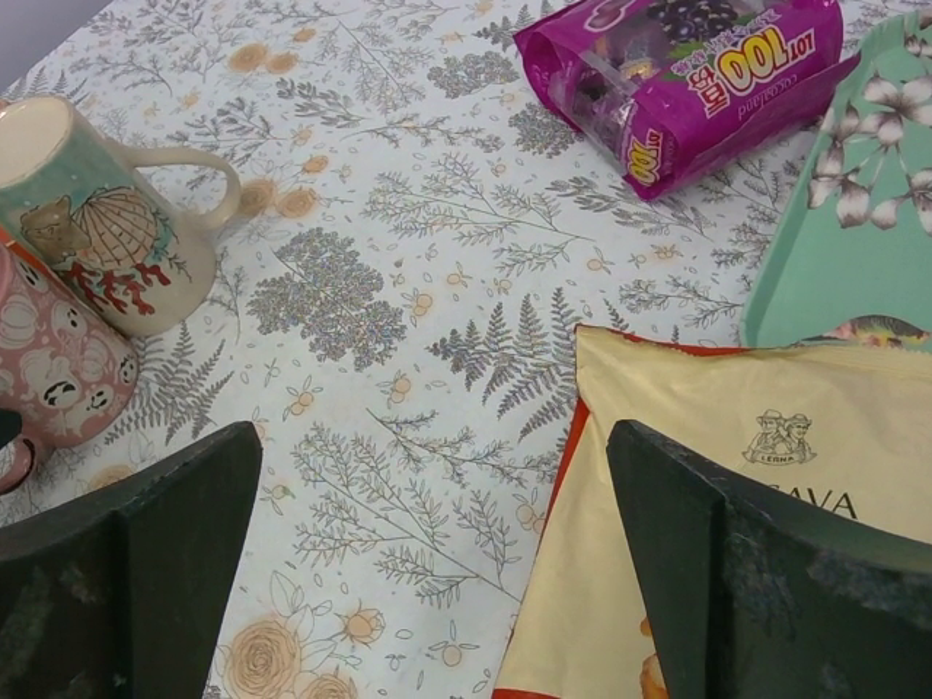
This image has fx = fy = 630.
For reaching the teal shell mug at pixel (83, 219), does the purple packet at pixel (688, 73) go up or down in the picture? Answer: Down
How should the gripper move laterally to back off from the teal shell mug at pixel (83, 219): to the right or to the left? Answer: Right
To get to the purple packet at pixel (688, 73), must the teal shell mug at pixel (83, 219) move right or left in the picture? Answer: Right
